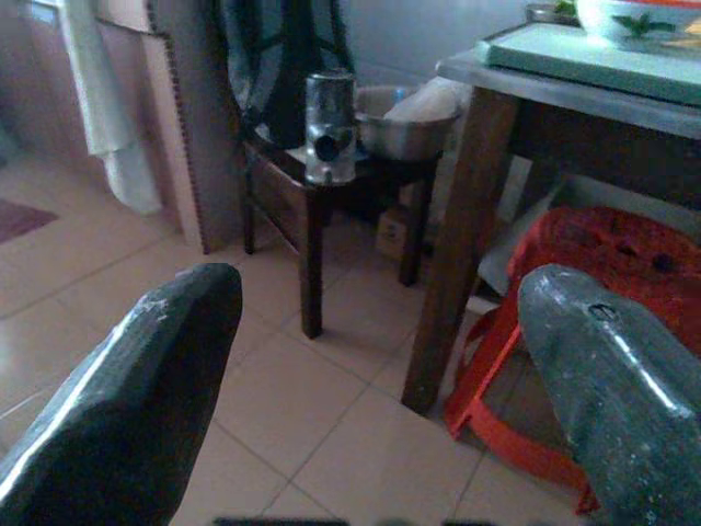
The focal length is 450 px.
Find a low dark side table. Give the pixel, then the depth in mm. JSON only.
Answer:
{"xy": [318, 203], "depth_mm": 864}

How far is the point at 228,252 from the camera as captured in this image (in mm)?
1291

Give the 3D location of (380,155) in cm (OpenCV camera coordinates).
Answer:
(5.5, -22.7, 94.3)

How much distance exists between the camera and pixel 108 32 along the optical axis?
1.026 meters

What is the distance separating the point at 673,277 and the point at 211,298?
71.5cm

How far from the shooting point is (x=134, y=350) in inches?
2.53

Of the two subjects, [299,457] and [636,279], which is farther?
[299,457]

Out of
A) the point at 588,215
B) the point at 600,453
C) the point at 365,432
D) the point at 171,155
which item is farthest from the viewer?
the point at 171,155

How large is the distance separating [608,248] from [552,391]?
679 millimetres

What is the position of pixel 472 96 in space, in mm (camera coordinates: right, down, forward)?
(143, -200, 538)

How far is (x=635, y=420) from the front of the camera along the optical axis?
6.2cm

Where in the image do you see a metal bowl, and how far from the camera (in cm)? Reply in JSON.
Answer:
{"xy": [401, 115], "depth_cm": 93.1}

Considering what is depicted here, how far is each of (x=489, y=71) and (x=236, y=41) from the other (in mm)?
633

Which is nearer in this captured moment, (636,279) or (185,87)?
(636,279)

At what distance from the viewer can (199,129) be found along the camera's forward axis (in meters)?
1.090

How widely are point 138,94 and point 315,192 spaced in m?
0.592

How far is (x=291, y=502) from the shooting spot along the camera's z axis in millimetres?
795

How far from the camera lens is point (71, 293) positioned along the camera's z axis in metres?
1.103

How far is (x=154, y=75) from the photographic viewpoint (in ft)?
3.327
